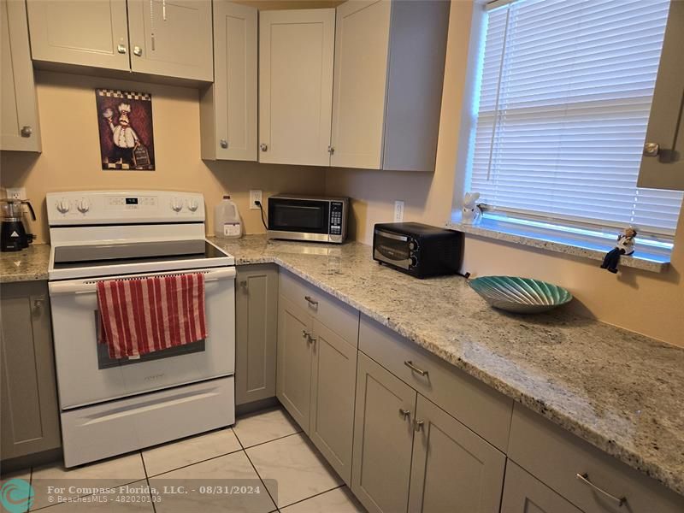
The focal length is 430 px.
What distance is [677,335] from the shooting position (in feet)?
4.33

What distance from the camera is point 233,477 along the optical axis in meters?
1.96

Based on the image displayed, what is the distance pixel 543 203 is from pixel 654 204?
41cm

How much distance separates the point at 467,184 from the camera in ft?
6.87

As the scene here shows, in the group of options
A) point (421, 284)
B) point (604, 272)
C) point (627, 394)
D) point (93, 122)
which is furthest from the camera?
point (93, 122)

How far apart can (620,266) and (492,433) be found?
29.8 inches

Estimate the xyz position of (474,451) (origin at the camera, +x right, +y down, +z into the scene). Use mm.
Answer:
(360, 533, 1170)

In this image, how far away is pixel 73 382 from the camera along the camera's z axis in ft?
6.13

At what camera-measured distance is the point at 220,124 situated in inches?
94.5

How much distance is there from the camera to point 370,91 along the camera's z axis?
2.09 metres

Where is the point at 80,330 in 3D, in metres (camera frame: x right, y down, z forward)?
(-1.12, 0.32, 1.84)

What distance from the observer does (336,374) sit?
1.83 meters

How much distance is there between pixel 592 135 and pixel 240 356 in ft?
6.21

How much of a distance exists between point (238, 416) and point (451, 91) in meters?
2.05

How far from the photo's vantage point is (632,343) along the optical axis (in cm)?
134

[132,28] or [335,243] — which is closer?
[132,28]

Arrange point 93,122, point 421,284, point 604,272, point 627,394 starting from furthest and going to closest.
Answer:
point 93,122, point 421,284, point 604,272, point 627,394

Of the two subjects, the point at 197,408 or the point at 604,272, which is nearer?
the point at 604,272

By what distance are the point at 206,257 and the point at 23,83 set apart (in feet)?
3.60

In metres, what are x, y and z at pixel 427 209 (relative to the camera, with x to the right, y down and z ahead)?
(0.44, -0.24, 2.24)

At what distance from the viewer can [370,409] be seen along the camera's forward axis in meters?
1.61

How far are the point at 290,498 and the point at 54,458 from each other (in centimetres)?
113

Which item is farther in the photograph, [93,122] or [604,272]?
[93,122]
